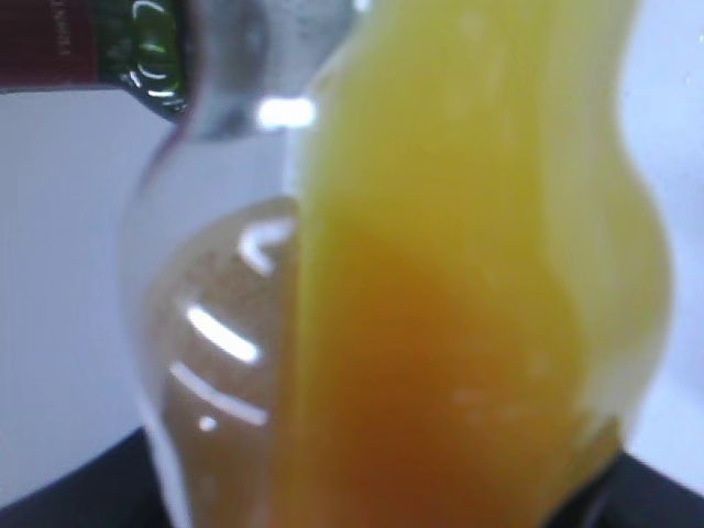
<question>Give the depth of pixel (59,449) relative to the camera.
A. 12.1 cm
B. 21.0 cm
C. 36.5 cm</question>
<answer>C. 36.5 cm</answer>
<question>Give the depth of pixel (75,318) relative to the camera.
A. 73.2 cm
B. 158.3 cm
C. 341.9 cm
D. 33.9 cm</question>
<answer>D. 33.9 cm</answer>
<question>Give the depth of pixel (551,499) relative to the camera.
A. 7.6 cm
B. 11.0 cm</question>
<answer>A. 7.6 cm</answer>
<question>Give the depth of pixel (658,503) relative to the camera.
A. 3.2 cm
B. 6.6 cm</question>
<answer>B. 6.6 cm</answer>
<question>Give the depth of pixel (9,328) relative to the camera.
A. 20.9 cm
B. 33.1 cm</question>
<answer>B. 33.1 cm</answer>
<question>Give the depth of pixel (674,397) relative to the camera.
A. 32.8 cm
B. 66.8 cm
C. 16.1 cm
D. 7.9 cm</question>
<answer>C. 16.1 cm</answer>
